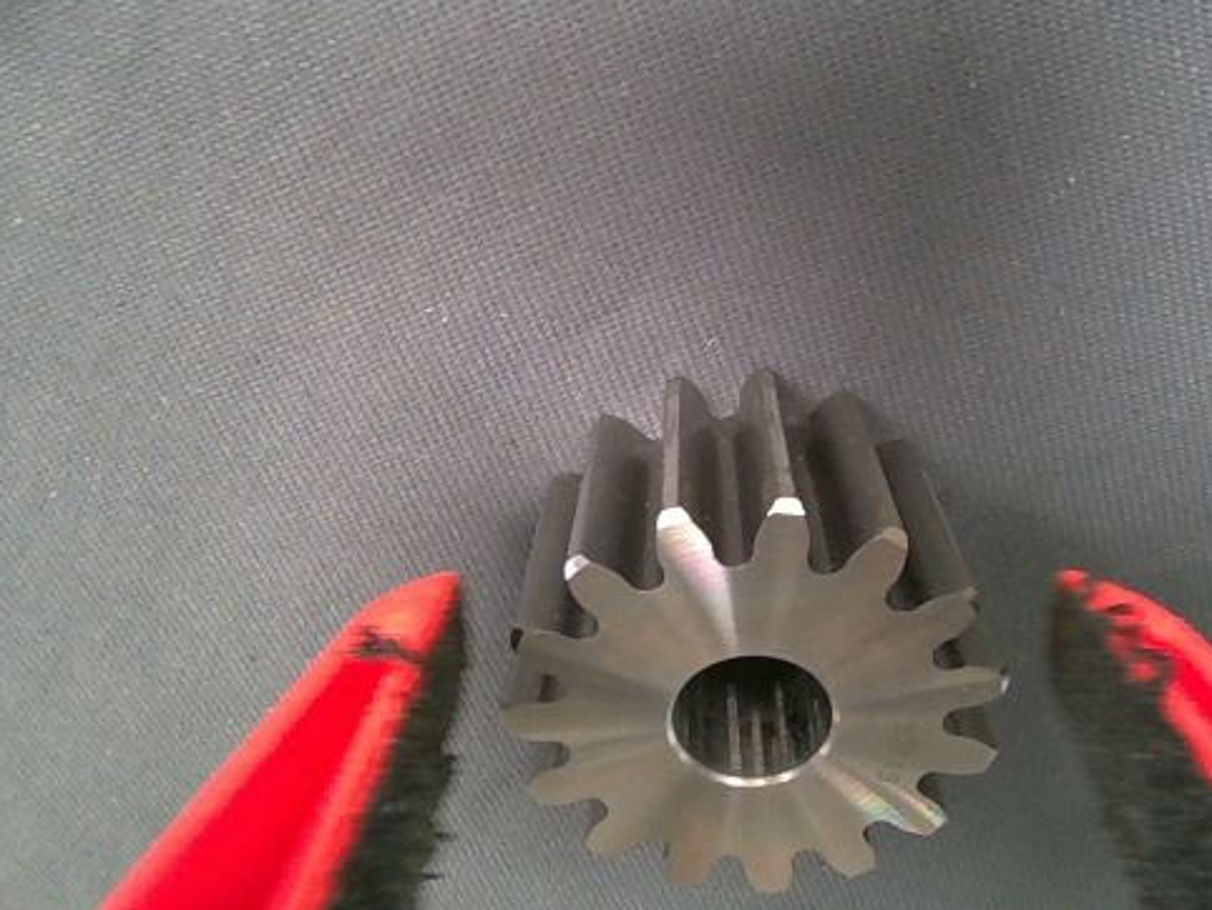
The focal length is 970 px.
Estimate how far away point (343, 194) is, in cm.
10.1
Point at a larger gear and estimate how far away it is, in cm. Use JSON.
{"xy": [748, 697], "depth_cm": 9.6}
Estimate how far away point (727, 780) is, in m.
0.09
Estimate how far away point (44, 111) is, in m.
0.10
